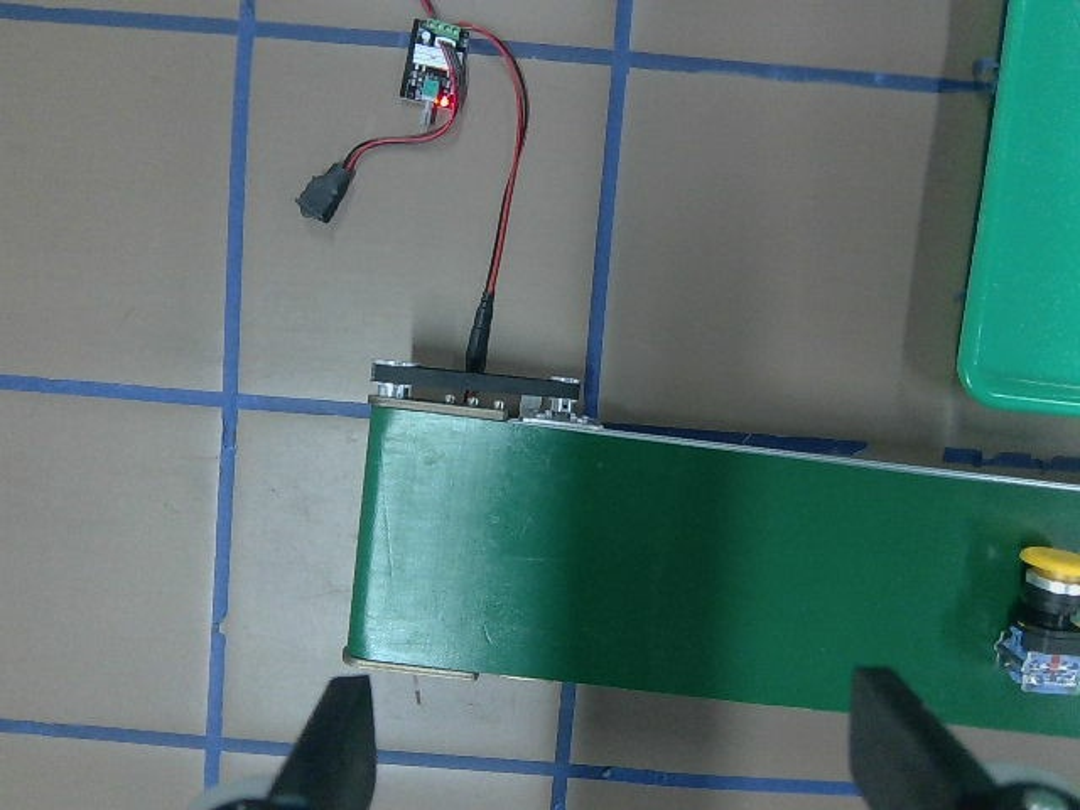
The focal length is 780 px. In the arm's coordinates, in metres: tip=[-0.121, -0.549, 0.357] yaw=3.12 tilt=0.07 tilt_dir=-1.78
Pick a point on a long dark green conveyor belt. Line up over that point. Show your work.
Long dark green conveyor belt: pixel (534, 552)
Spot straight below the gripper: (564, 486)
Error right in the picture ≈ -0.018 m
Error up in the picture ≈ -0.038 m
Picture right, in the arm's axes = (cos(yaw), sin(yaw)) = (cos(3.12), sin(3.12)) = (-1.000, 0.022)
Picture up, in the arm's axes = (-sin(yaw), cos(yaw)) = (-0.022, -1.000)
Move = error right × picture right + error up × picture up = -0.018 × (-1.000, 0.022) + (-0.038) × (-0.022, -1.000) = (0.019, 0.038) m
Target = tip + move = (-0.121, -0.549) + (0.019, 0.038) = (-0.102, -0.511) m
Distance to move = √(0.019² + 0.038²) = 0.042 m
Lined up to begin with (within 0.02 m)? 0.042 ≥ 0.02, so no
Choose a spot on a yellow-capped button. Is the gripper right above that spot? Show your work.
Yellow-capped button: pixel (1052, 566)
Spot straight below the gripper: (564, 486)
Error right in the picture ≈ 0.277 m
Error up in the picture ≈ -0.049 m
Picture right, in the arm's axes = (cos(yaw), sin(yaw)) = (cos(3.12), sin(3.12)) = (-1.000, 0.022)
Picture up, in the arm's axes = (-sin(yaw), cos(yaw)) = (-0.022, -1.000)
Move = error right × picture right + error up × picture up = 0.277 × (-1.000, 0.022) + (-0.049) × (-0.022, -1.000) = (-0.276, 0.055) m
Target = tip + move = (-0.121, -0.549) + (-0.276, 0.055) = (-0.397, -0.494) m
Distance to move = √((-0.276)² + 0.055²) = 0.281 m
Lined up (within 0.02 m)? 0.281 ≥ 0.02, so no
